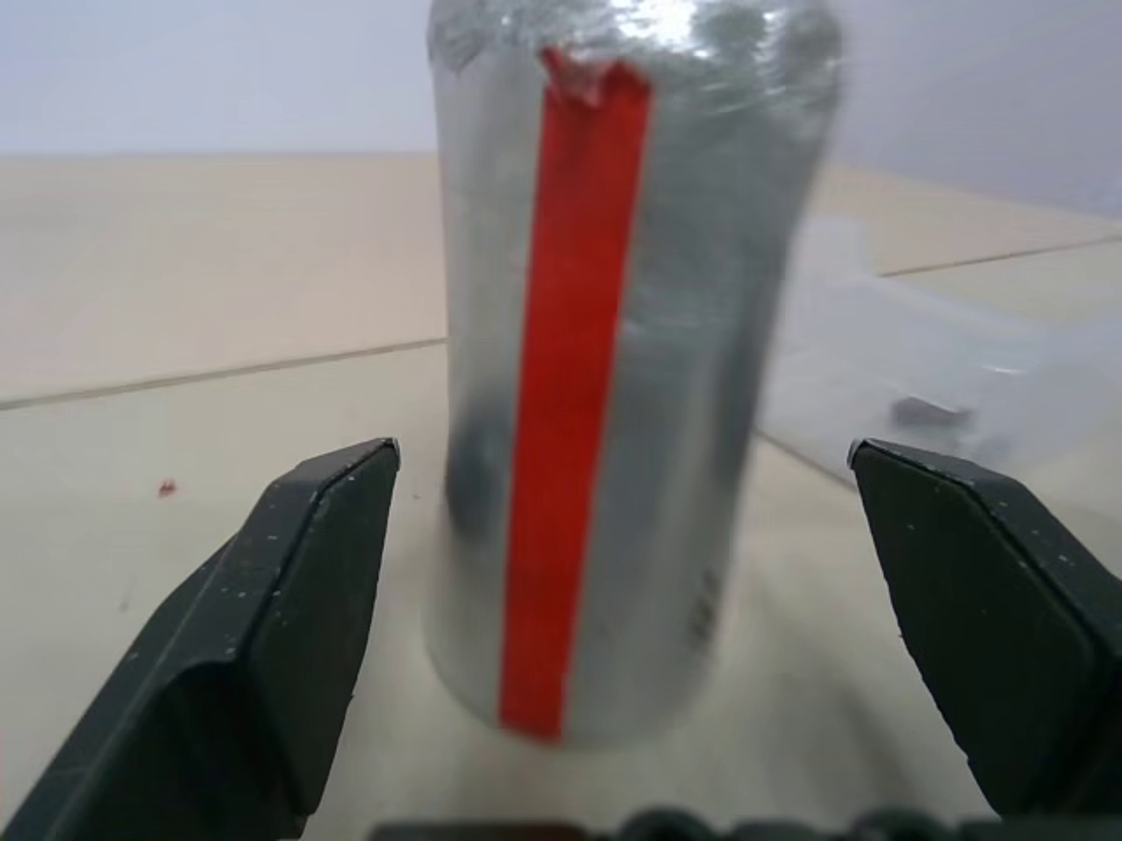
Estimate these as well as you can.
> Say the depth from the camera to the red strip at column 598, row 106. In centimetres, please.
6.4 centimetres.
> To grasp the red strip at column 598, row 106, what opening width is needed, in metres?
0.010 metres.
